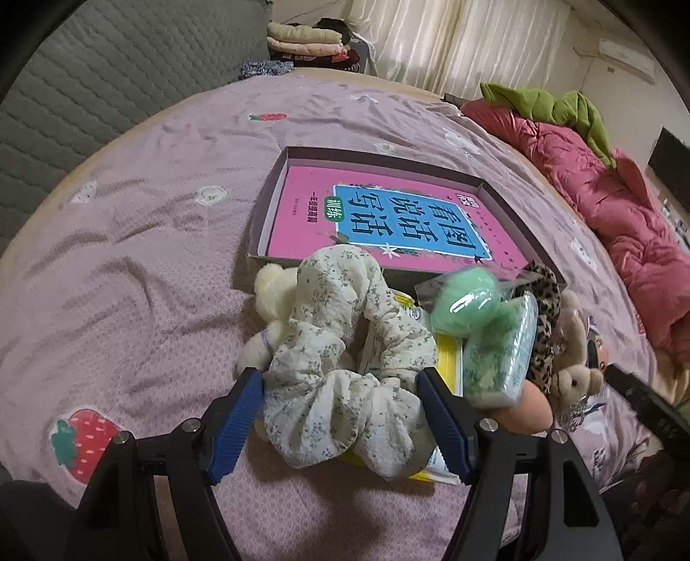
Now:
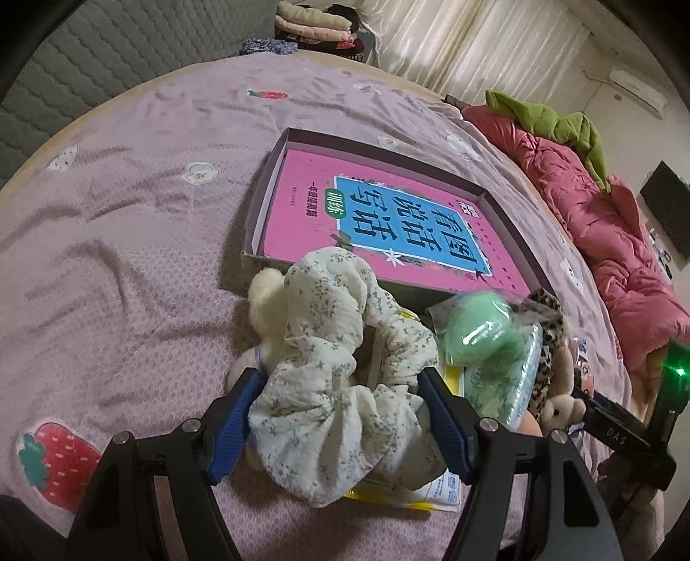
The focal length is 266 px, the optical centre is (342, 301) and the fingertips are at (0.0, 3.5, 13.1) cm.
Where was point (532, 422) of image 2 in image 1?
[536, 394]
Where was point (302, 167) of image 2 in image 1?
[304, 180]
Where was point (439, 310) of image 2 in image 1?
[425, 286]
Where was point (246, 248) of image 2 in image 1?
[250, 251]
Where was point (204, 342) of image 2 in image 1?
[219, 333]
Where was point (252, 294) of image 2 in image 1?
[257, 287]
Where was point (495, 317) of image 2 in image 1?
[481, 289]
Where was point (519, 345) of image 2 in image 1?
[511, 315]
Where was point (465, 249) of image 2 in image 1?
[464, 237]
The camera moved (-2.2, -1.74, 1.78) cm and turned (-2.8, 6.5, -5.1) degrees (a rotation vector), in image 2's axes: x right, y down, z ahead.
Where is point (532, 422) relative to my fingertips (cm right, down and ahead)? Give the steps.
In image 1: (536, 394)
Lens distortion: too large to triangulate
Depth by eye ≈ 13.5 cm
Right of the camera ≈ 13.3 cm
Down from the camera ≈ 8.4 cm
From the fingertips = (right, down, depth) − fingertips = (13.3, 8.4, 13.5) − (0.0, 3.5, 13.1) = (13.3, 4.9, 0.4) cm
Would the fingertips close on that exact spot? no
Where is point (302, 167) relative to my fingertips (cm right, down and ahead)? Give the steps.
In image 1: (304, 180)
Lens distortion: significant, but it mostly cancels in the depth
Corrected for the turn = (304, 180) rotated by (2.8, -6.5, 5.1) degrees = (283, 157)
Parallax in x = 283 − 302 = -19 px
Pixels from centre = 283 − 342 = -59 px
Depth = (focal length × move right − pixels from centre × move ahead) ÷ parallax = (266 × (-2.2) − (-59) × 1.78) ÷ (-19) = (-585.2 − (-105.02)) ÷ (-19) = -480.18 ÷ (-19) = 25.3 cm
Right of the camera ≈ -4.2 cm
Down from the camera ≈ -14.2 cm
From the fingertips = (right, down, depth) − fingertips = (-4.2, -14.2, 25.3) − (0.0, 3.5, 13.1) = (-4.2, -17.7, 12.2) cm
Would the fingertips close on that exact spot? no
